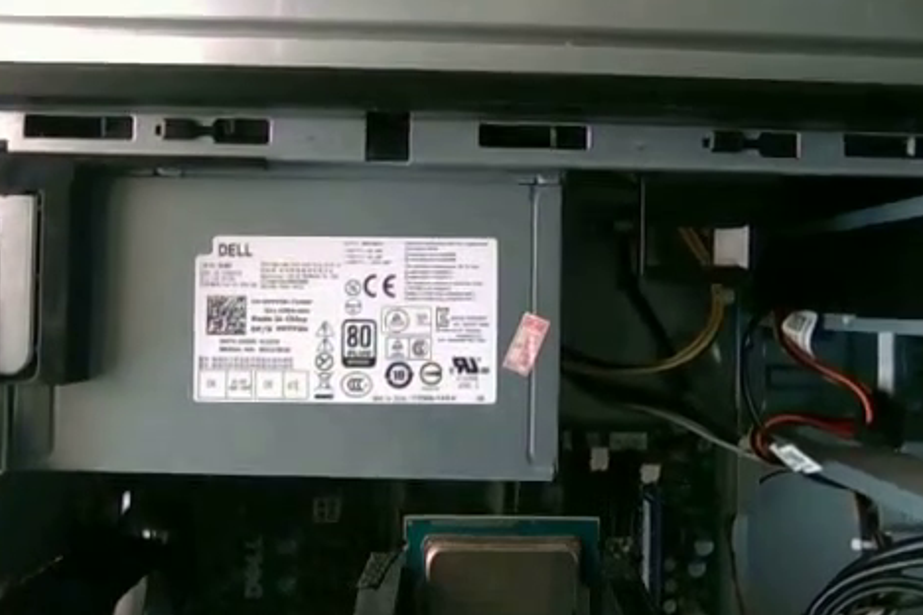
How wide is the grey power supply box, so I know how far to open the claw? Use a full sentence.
The breadth of the grey power supply box is about 78 millimeters.
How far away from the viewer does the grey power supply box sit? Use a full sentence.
Looking through the camera, the grey power supply box is about 200 millimeters away.
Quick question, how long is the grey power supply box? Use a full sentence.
The longest side of the grey power supply box is approximately 118 millimeters.
